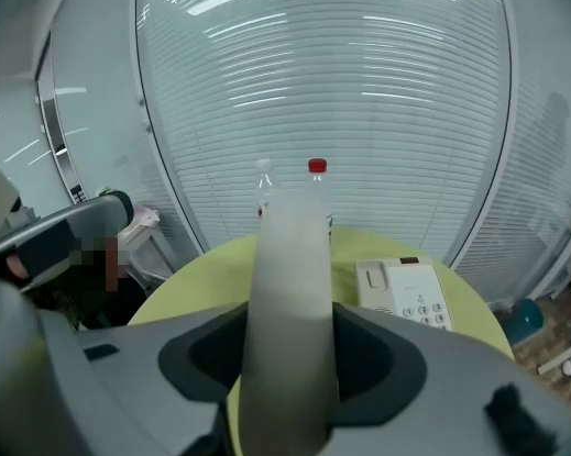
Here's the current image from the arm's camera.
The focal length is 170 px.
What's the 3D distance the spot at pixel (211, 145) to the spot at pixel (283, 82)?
~28.3 centimetres
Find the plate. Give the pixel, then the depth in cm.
Not in view
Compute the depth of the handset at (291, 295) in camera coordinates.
~10.2 centimetres
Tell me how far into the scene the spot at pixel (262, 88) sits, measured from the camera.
~34.0 centimetres
